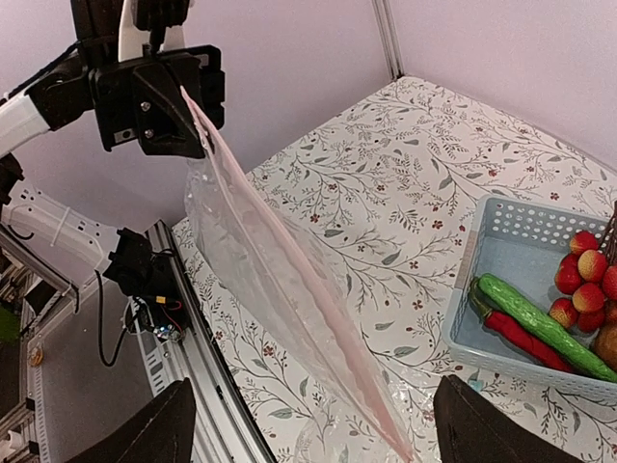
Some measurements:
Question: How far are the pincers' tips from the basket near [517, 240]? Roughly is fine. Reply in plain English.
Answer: The basket near [517, 240] is 43 cm away.

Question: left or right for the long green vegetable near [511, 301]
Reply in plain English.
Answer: Should be right.

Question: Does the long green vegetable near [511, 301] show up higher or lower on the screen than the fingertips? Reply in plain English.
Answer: The long green vegetable near [511, 301] is higher in the frame.

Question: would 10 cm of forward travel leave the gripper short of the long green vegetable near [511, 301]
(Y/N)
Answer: Y

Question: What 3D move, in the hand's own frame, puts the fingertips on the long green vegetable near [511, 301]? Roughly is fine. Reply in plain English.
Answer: You'd move 24 cm right, 13 cm down and 20 cm forward.

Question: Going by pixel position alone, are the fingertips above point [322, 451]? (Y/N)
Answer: Y.

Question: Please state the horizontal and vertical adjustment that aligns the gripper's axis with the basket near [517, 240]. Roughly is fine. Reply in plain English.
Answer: The in-plane displacement from the gripper axis to the basket near [517, 240] amounts to 29 cm right and 10 cm down.

